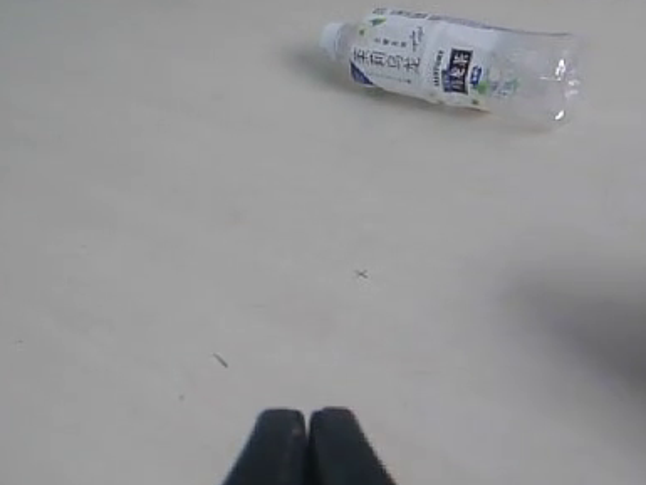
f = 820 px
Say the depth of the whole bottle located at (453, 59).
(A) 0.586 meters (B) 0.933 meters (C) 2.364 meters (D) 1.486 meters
(A) 0.586 meters
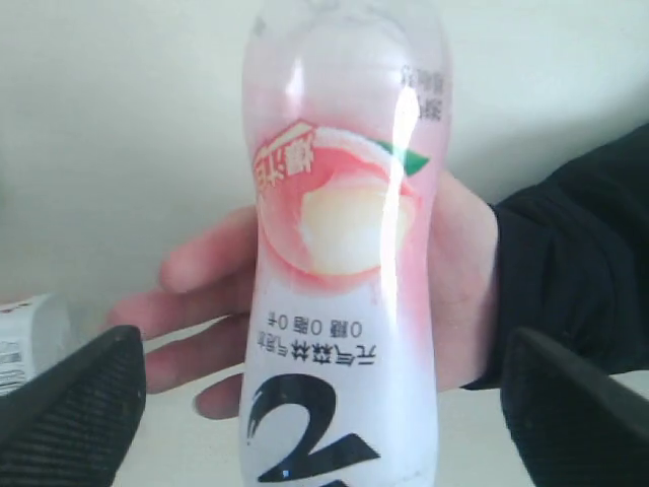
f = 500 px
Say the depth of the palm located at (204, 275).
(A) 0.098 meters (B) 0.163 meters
(B) 0.163 meters
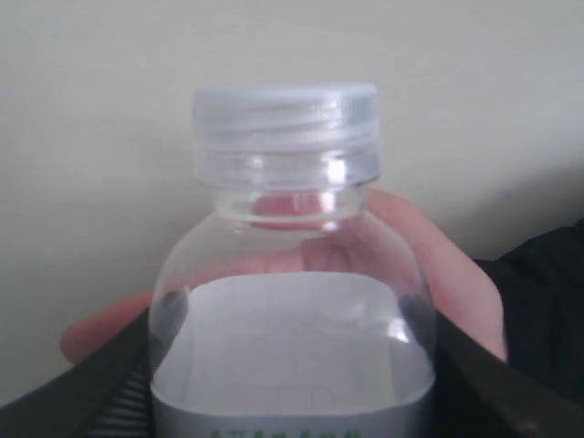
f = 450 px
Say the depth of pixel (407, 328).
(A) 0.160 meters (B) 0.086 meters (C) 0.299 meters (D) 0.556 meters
(B) 0.086 meters
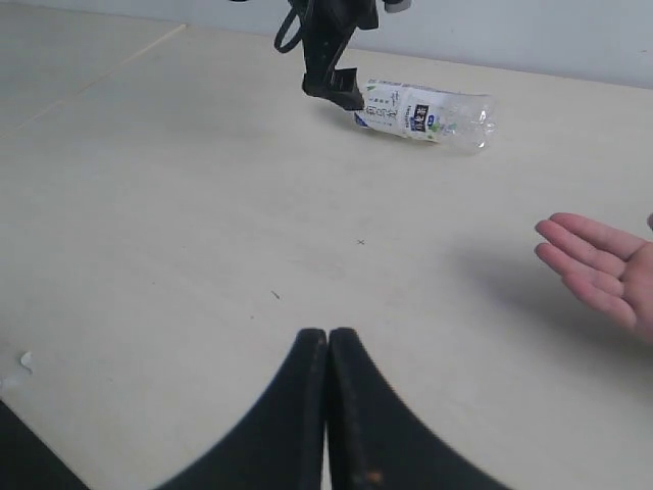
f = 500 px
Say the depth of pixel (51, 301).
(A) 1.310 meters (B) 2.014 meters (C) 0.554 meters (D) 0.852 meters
(C) 0.554 meters
